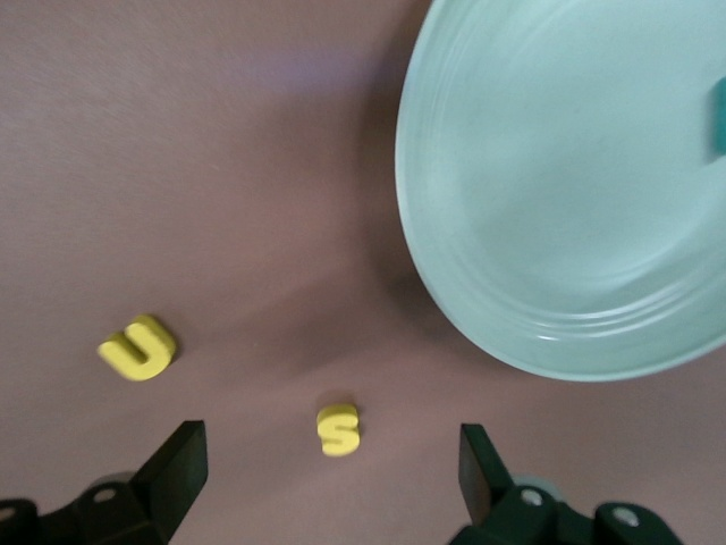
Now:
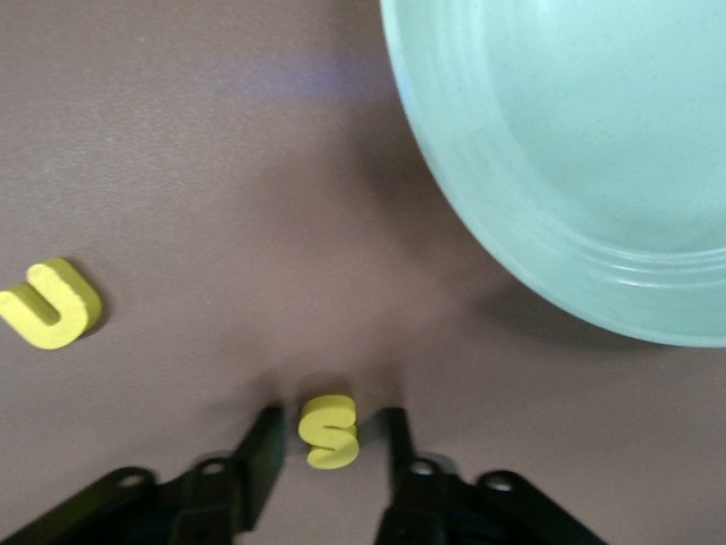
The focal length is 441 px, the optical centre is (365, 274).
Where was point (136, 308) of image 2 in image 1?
[201, 348]
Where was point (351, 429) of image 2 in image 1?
[354, 429]
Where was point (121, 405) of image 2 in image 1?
[187, 415]
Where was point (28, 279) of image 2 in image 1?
[127, 334]
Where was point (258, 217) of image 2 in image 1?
[294, 286]
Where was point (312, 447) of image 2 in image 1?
[326, 441]
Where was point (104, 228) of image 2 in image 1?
[180, 294]
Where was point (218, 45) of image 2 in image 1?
[270, 171]
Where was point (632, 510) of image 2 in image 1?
[545, 473]
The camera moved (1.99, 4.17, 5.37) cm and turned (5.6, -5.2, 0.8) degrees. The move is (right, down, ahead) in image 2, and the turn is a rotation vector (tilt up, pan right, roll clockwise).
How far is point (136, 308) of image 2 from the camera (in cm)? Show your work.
Same point in image 1: (201, 348)
Lens distortion: small
With the camera's turn undone = (201, 348) rotated by (-5.6, 5.2, -0.8) degrees = (244, 392)
Disparity in x = 244 - 136 = 108 px
Pixels from centre = 244 - 365 = -121 px
Depth = (focal length * move right - pixels from centre * move ahead) / disparity = (441 * 1.99 - (-121) * 5.37) / 108 = (877.59 - (-649.77)) / 108 = 1527.36 / 108 = 14.1 cm
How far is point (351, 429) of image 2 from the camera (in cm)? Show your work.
Same point in image 1: (354, 429)
Lens distortion: small
With the camera's turn undone = (354, 429) rotated by (-5.6, 5.2, -0.8) degrees = (397, 480)
Disparity in y = 480 - 429 = 51 px
Pixels from centre = 480 - 274 = 206 px
Depth = (focal length * move down - pixels from centre * move ahead) / disparity = (441 * 4.17 - 206 * 5.37) / 51 = (1838.97 - 1106.22) / 51 = 732.75 / 51 = 14.4 cm
